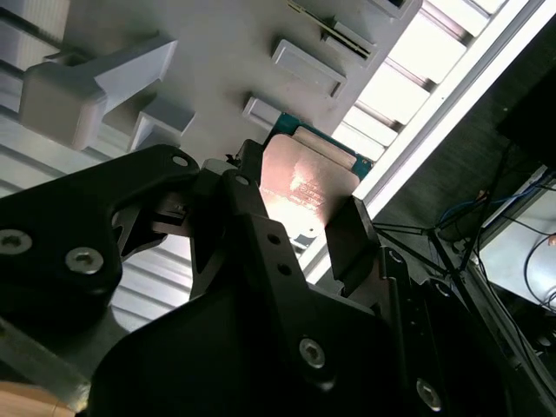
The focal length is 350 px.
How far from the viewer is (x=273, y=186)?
0.477ft

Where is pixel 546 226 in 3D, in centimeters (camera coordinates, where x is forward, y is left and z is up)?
(117.8, -93.2, -6.7)

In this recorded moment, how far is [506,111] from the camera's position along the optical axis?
1.101 metres

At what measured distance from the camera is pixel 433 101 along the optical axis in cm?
28.0

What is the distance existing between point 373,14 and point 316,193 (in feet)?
0.551

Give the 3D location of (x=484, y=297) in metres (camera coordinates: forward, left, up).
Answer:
(1.074, -0.653, -0.285)

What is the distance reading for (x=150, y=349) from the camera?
5.7 centimetres

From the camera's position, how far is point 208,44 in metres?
0.257

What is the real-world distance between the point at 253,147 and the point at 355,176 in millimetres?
44

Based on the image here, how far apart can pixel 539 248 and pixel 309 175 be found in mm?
1448

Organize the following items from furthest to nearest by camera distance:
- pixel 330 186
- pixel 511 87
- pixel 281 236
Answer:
pixel 511 87
pixel 330 186
pixel 281 236

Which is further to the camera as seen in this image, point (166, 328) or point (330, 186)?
point (330, 186)

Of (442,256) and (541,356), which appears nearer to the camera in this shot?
(442,256)

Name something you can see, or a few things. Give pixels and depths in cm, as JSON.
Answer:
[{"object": "gray tray", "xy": [218, 52], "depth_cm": 26.0}, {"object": "cpu", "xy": [304, 178], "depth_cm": 14.4}]

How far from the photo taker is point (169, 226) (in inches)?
4.31

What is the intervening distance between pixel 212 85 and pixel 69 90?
0.475ft

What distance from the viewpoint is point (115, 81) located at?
0.592ft

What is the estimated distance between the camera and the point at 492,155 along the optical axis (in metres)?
1.190
